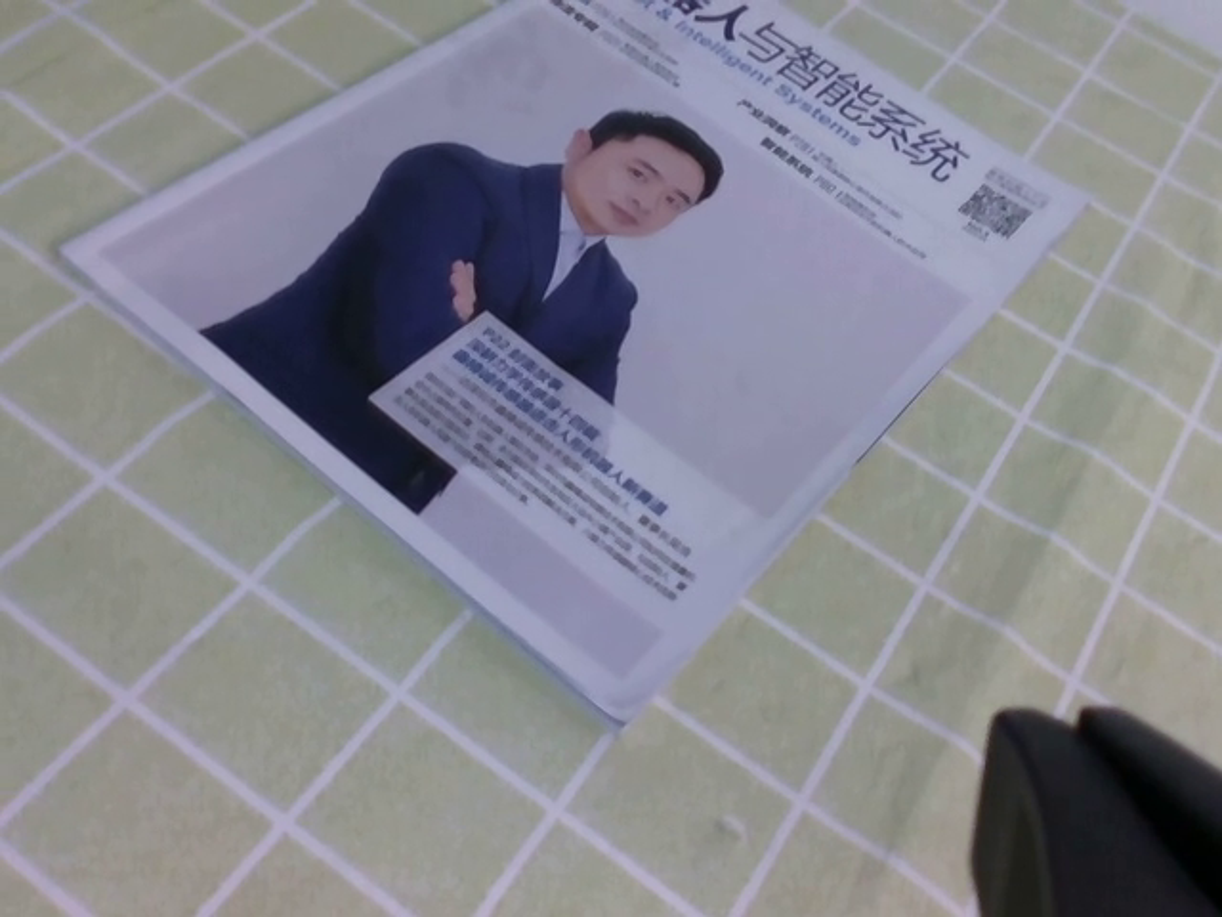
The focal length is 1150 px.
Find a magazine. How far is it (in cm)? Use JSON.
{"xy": [592, 285], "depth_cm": 37.2}
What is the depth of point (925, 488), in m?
0.358
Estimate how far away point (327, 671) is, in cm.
28.8
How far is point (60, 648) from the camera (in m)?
0.278
